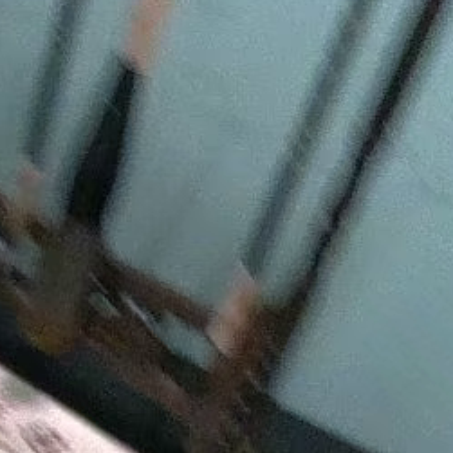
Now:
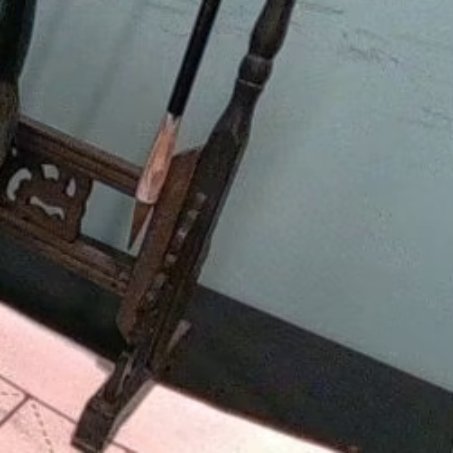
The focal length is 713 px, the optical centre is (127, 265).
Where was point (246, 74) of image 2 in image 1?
[321, 236]
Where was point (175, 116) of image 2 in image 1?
[253, 270]
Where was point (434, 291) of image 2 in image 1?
out of view
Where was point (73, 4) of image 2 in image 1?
[158, 132]
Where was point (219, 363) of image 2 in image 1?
out of view
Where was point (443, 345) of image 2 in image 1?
out of view
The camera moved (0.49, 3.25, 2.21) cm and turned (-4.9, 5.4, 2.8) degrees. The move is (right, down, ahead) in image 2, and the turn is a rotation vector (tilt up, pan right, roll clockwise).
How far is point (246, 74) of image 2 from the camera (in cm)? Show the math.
In image 1: (321, 236)
Lens distortion: small
Corrected for the turn = (321, 236) rotated by (4.9, -5.4, -2.8) degrees = (249, 168)
Disparity in y = 168 - 74 = 94 px
Pixels from centre = 168 - 265 = -97 px
Depth = (focal length * move down - pixels from centre * move ahead) / disparity = (713 * 3.25 - (-97) * 2.21) / 94 = (2317.25 - (-214.37)) / 94 = 2531.62 / 94 = 26.9 cm
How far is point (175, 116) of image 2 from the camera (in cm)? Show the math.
In image 1: (253, 270)
Lens distortion: small
Corrected for the turn = (253, 270) rotated by (4.9, -5.4, -2.8) degrees = (184, 205)
Disparity in y = 205 - 116 = 89 px
Pixels from centre = 205 - 265 = -60 px
Depth = (focal length * move down - pixels from centre * move ahead) / disparity = (713 * 3.25 - (-60) * 2.21) / 89 = (2317.25 - (-132.6)) / 89 = 2449.85 / 89 = 27.5 cm
